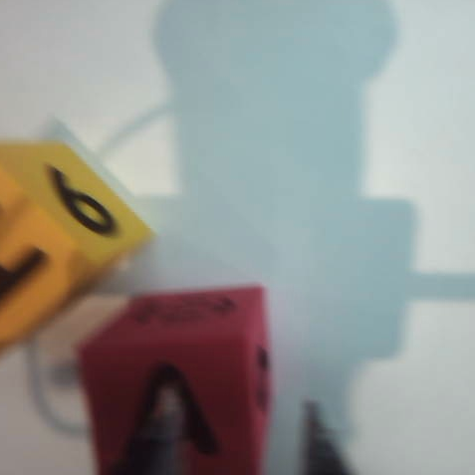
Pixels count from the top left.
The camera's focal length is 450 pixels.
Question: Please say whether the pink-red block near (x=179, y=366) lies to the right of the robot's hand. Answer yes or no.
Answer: No

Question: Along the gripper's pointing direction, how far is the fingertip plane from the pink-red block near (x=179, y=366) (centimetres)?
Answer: 2.7 centimetres

